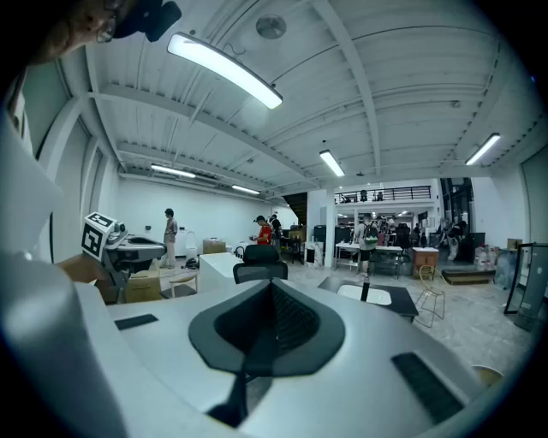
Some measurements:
Guess how far the point at (218, 222) is from the lens. Measure in feet. Number only.
Answer: 16.4
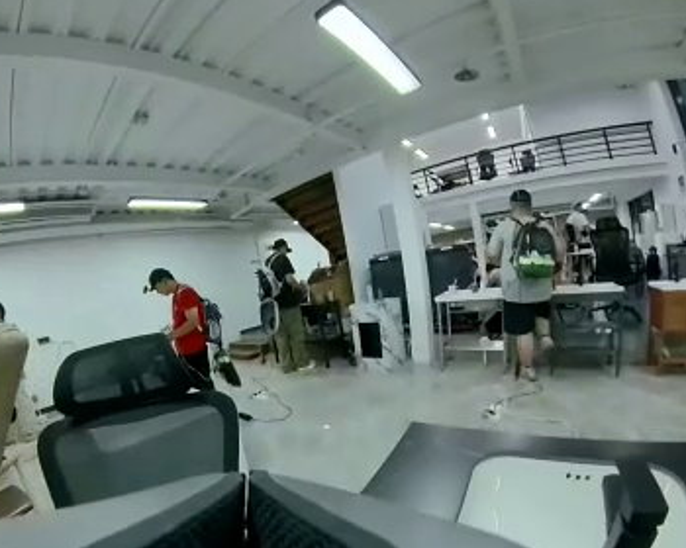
Guess how far the point at (285, 173) is from the lens. Measure in feet. Number only.
Answer: 14.7
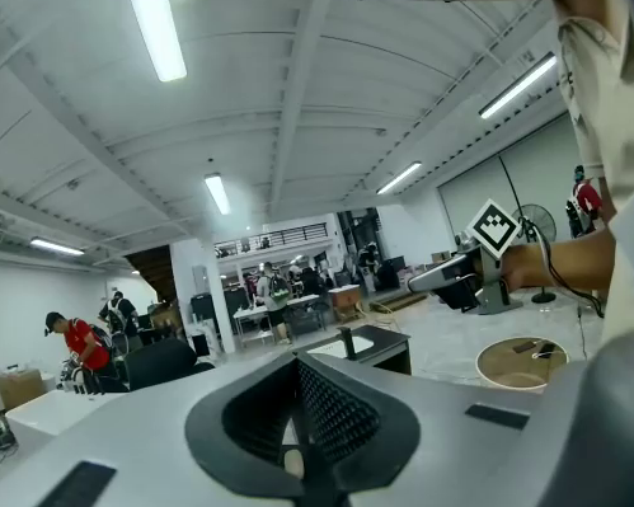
Guess how far the point at (400, 118) is from the lens. Measure in feet. Number only.
Answer: 7.2
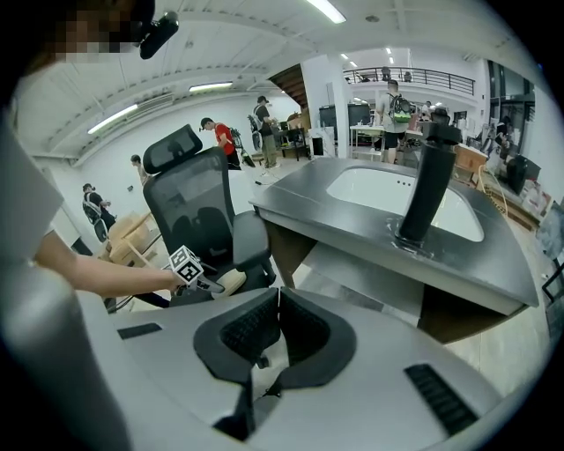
Guess how far the point at (213, 208) is from the lens. Measure in feet. Number only.
Answer: 2.0
